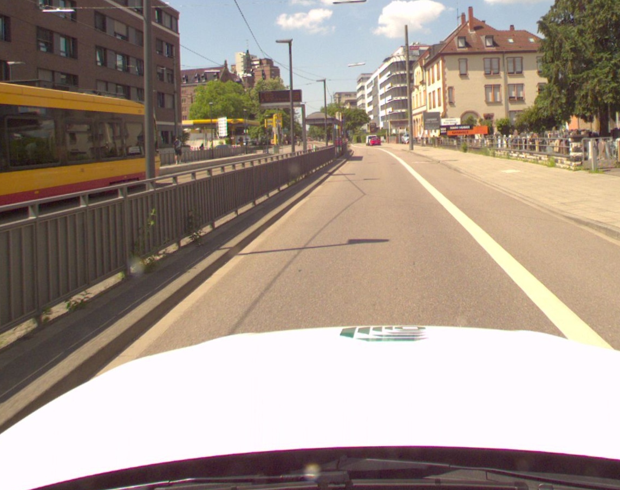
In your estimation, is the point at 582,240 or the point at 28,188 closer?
the point at 582,240

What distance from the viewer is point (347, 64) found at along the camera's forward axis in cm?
4938

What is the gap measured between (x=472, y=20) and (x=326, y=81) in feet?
143

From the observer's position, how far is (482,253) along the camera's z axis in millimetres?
6512

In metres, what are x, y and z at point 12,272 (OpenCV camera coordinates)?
(-2.09, 0.14, 4.19)

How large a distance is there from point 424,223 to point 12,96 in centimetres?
1068

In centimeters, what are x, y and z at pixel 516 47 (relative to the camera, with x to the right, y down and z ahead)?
(2573, -2378, 5952)

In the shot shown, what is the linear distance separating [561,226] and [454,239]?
2.18 metres

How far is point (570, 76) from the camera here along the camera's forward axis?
2209cm

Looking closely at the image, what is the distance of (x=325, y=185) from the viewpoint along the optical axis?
16.4 metres

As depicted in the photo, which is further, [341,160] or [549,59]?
[341,160]

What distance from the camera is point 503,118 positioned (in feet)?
163

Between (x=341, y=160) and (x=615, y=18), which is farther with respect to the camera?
(x=341, y=160)

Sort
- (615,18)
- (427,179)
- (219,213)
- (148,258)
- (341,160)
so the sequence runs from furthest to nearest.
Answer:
(341,160) > (615,18) > (427,179) > (219,213) > (148,258)

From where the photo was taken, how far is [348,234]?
8162 mm

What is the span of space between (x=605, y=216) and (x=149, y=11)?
7.46 m

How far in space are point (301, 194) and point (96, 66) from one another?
126 ft

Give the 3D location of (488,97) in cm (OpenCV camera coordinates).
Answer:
(2228, -1766, 6105)

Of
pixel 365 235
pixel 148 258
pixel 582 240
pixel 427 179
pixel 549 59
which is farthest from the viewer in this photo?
pixel 549 59

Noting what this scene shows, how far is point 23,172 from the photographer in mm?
13816

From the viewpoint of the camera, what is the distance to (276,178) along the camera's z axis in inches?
551

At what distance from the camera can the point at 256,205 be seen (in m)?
11.4

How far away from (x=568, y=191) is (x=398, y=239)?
656cm
